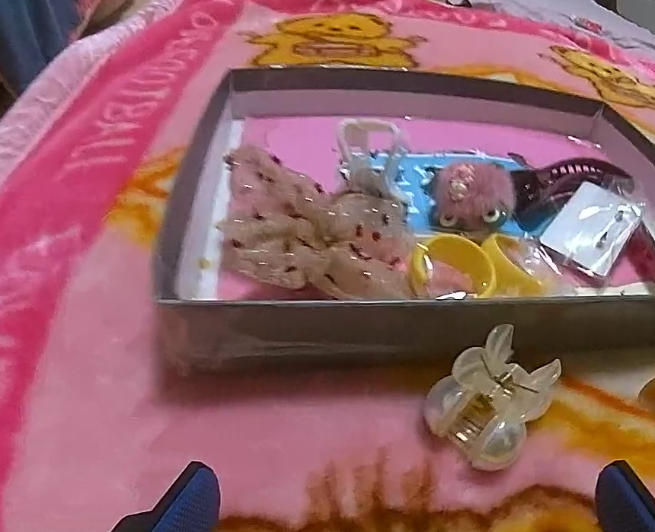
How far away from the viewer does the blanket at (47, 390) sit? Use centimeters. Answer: about 16.0 centimeters
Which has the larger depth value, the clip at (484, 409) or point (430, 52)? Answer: point (430, 52)
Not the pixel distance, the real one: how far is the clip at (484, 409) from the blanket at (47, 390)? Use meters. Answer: about 0.166 meters
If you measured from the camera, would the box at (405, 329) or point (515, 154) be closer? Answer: the box at (405, 329)
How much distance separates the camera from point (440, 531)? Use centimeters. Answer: about 12.4 centimeters
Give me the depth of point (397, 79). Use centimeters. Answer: about 32.0 centimeters
